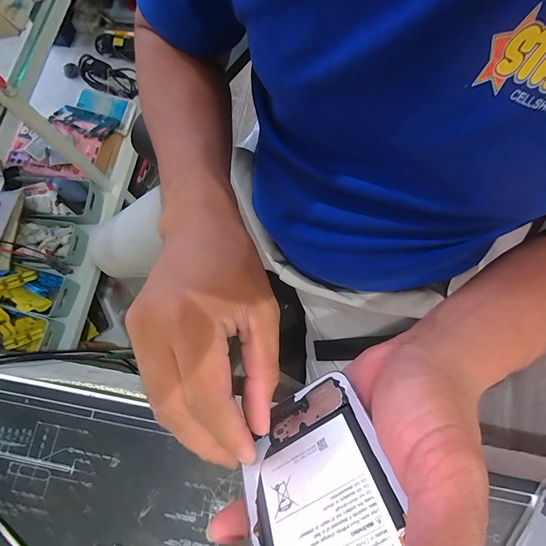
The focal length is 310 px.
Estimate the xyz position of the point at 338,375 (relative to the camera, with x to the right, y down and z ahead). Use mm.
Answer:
(37, 58, 176)

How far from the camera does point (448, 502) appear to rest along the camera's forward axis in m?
0.097

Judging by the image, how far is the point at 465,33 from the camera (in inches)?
5.38

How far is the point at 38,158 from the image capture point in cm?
84.6

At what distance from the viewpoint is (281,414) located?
18.0cm

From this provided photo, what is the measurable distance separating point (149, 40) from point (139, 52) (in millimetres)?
14

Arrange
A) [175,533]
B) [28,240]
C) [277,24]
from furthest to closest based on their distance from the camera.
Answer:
1. [28,240]
2. [175,533]
3. [277,24]

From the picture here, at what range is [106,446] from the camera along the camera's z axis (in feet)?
0.904

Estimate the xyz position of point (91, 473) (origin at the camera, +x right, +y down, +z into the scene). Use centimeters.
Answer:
(-15.9, 17.5, 27.1)

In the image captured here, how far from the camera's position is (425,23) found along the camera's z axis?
13.9 centimetres

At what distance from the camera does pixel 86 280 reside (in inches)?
33.06

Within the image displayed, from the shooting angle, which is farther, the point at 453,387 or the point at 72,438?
the point at 72,438

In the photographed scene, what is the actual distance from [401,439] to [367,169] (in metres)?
0.176

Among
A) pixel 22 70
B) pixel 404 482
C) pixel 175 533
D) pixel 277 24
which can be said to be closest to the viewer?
pixel 404 482

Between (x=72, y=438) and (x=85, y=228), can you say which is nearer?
(x=72, y=438)

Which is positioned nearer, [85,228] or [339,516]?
[339,516]

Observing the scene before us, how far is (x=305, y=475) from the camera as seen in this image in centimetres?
15.0

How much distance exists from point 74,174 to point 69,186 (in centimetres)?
7.7

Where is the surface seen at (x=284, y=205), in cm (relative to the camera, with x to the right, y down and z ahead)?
(1.1, -6.9, 31.5)

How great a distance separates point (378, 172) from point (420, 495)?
190 mm

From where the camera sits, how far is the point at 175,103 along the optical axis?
26.5cm

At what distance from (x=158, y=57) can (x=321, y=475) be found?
0.339 metres
